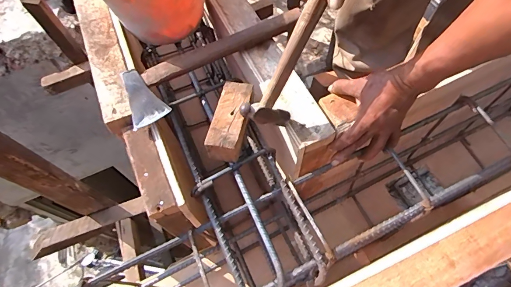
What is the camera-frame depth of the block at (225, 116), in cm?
53.3
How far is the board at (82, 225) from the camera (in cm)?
89.5
